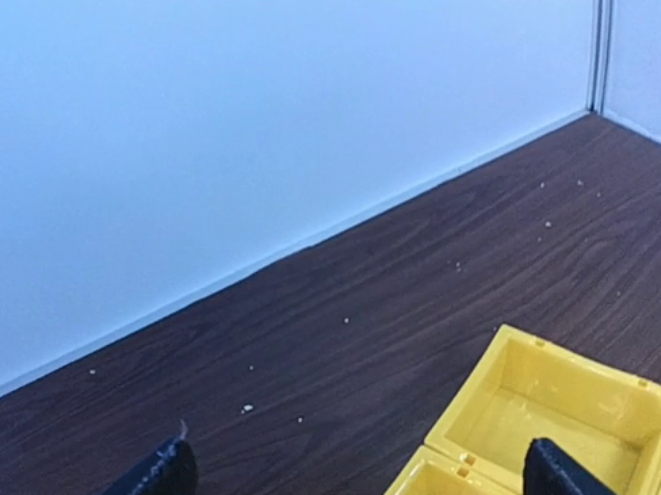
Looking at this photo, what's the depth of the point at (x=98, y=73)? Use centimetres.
39
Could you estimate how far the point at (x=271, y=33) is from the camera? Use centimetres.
45
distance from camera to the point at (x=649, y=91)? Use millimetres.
641
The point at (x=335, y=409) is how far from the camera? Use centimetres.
40
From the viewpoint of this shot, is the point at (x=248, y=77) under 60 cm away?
yes
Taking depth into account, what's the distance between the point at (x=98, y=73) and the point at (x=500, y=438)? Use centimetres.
50
